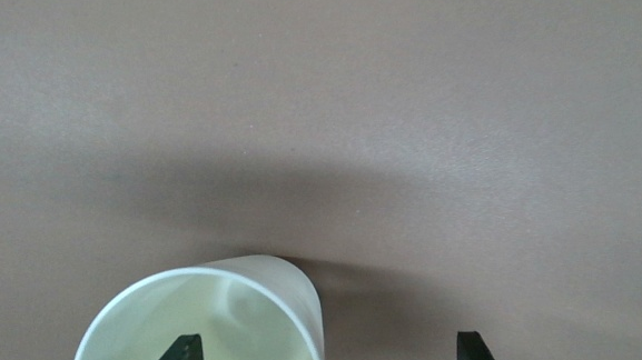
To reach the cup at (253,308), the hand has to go left.
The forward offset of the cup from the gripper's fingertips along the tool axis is 41 millimeters.
